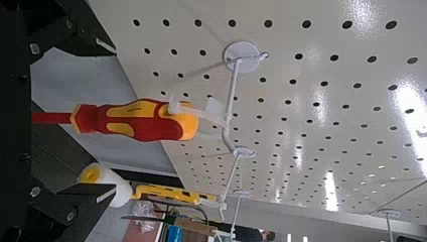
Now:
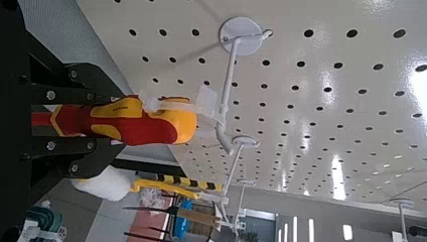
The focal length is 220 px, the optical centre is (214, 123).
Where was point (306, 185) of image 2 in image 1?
[299, 195]
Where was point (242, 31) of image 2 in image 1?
[243, 53]
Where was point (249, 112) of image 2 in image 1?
[247, 124]
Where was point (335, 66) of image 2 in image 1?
[322, 84]
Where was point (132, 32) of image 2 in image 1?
[146, 51]
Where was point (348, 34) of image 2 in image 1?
[332, 58]
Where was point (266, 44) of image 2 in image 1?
[263, 64]
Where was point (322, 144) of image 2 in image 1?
[313, 155]
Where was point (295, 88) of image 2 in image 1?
[288, 102]
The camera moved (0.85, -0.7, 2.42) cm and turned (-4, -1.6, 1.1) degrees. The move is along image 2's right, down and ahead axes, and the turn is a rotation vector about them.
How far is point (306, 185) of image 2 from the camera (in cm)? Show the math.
Match in image 1: (299, 195)
Lens distortion: small
Without the rotation = (299, 195) rotated by (4, 1.6, -1.1) degrees = (306, 177)
Disparity in y = 177 − 185 = -8 px, too small to triangulate
Depth ≈ 41.0 cm
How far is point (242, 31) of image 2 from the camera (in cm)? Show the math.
Match in image 1: (243, 53)
Lens distortion: small
Without the rotation = (243, 53) rotated by (4, 1.6, -1.1) degrees = (249, 35)
Disparity in x = 249 − 242 = 7 px, too small to triangulate
Depth ≈ 16.6 cm
